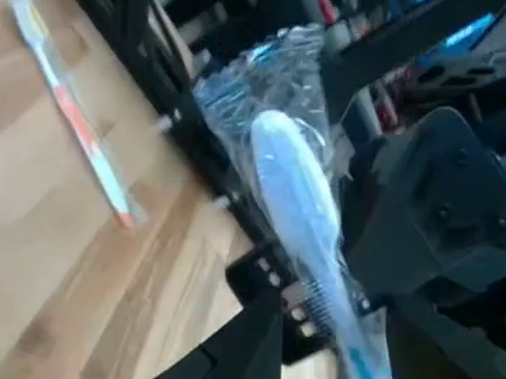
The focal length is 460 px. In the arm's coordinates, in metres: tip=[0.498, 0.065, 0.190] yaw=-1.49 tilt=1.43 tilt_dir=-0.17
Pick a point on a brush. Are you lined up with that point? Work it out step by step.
Brush: pixel (318, 273)
Where the gripper would land if it went straight down: (334, 308)
Offset right in the image ≈ -0.013 m
Offset up in the image ≈ -0.001 m
Image right, in the arm's axes = (cos(yaw), sin(yaw)) = (cos(-1.49), sin(-1.49)) = (0.081, -0.997)
Image up, in the arm's axes = (-sin(yaw), cos(yaw)) = (0.997, 0.081)
Move = offset right · image right + offset up · image up = -0.013 · (0.081, -0.997) + (-0.001) · (0.997, 0.081) = (-0.002, 0.013) m
Target = tip + move = (0.498, 0.065) + (-0.002, 0.013) = (0.496, 0.078) m
Length of the move = √((-0.002)² + 0.013²) = 0.013 m
Lined up (within 0.02 m)? 0.013 < 0.02, so yes
